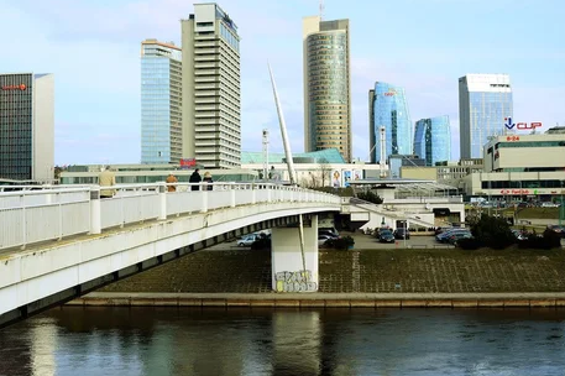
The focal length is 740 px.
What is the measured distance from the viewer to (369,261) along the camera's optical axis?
65.6m

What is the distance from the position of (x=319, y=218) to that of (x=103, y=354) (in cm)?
3696

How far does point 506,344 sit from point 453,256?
2281 cm

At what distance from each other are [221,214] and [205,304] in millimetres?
32483

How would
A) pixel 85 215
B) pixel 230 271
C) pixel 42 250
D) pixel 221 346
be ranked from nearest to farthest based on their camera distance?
pixel 42 250
pixel 85 215
pixel 221 346
pixel 230 271

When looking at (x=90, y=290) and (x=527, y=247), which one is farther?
(x=527, y=247)

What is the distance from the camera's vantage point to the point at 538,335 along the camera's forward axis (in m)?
45.6

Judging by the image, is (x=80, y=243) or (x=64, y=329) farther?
(x=64, y=329)

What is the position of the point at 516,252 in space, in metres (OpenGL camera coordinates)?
(20.36, -5.65, -65.77)

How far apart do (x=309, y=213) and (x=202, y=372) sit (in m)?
25.3

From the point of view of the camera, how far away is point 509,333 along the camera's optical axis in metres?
46.5

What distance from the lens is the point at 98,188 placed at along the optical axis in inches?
671

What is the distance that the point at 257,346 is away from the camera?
141 feet

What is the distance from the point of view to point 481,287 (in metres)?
60.8

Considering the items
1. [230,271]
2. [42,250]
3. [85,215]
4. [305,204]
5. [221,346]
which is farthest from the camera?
[230,271]

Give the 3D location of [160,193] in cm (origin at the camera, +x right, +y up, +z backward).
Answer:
(-363, -17, -2188)

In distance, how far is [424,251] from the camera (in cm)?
6665

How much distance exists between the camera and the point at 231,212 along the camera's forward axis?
29314 millimetres

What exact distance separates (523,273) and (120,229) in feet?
166

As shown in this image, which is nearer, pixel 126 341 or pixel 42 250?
pixel 42 250

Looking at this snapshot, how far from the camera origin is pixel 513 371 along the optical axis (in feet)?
122

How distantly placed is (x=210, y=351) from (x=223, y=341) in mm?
2662

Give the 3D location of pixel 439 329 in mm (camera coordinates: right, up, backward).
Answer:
(9905, -8940, -47555)
